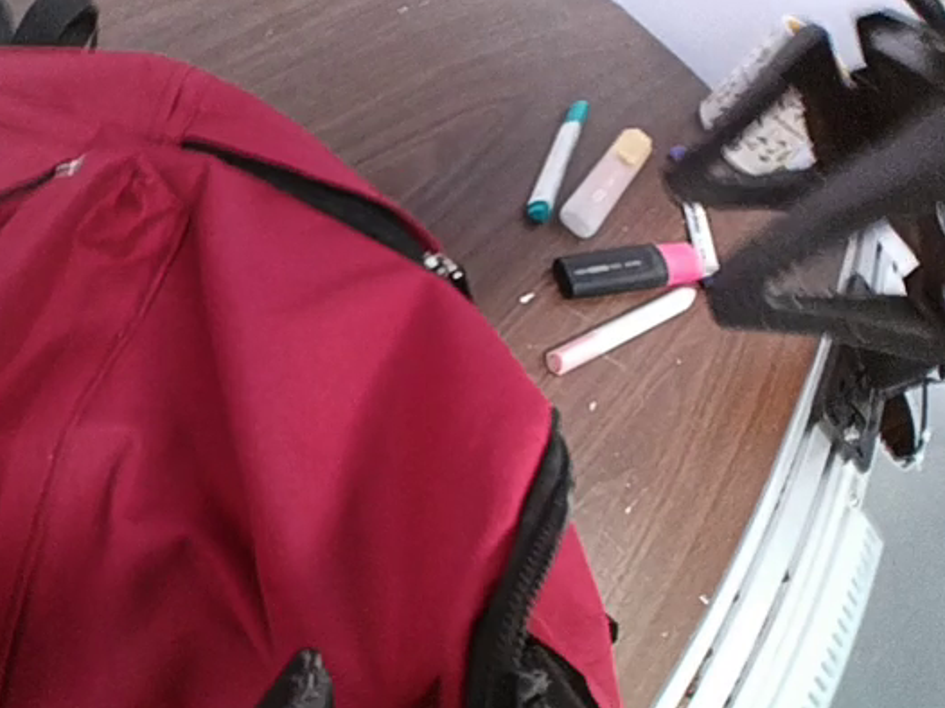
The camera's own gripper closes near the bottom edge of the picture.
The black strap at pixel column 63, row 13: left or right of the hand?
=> left
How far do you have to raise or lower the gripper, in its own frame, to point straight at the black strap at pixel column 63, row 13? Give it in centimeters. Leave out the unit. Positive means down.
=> -14.8
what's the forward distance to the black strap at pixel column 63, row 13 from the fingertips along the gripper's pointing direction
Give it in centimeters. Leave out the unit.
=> 21.0
